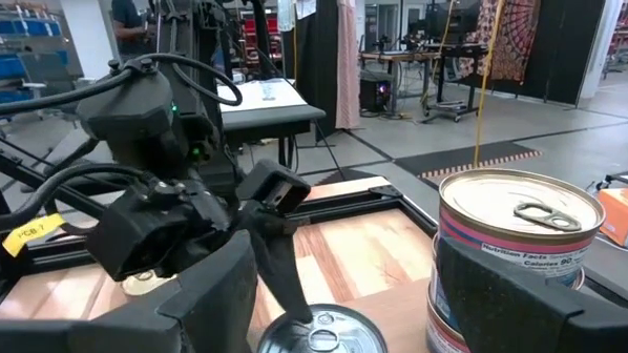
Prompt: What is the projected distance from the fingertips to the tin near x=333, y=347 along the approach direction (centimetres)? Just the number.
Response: 6.9

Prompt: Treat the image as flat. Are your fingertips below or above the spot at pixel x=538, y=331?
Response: above

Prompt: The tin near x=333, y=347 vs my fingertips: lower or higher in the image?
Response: lower

